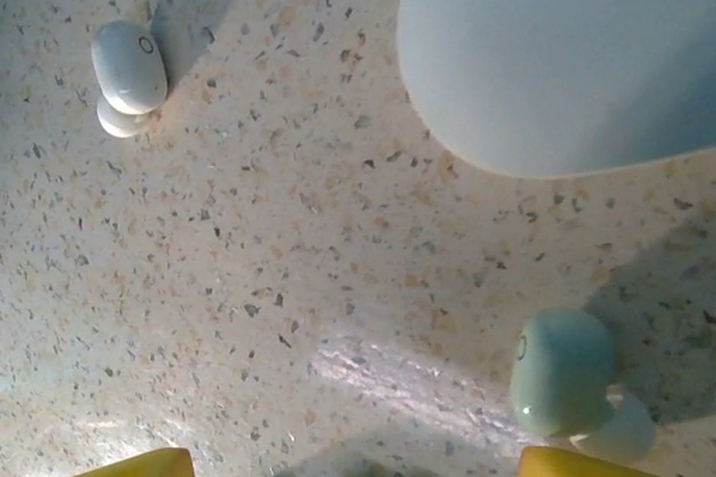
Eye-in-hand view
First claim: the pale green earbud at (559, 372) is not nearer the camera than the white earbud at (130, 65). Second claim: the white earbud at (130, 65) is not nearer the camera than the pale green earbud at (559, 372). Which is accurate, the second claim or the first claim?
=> the second claim
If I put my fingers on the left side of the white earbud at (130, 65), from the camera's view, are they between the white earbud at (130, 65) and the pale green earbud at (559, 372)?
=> no
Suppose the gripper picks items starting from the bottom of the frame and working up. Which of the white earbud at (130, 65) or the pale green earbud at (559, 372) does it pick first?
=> the pale green earbud
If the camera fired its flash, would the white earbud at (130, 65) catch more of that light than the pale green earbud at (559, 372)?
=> no
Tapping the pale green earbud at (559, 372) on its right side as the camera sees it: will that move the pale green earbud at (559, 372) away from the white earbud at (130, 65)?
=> no
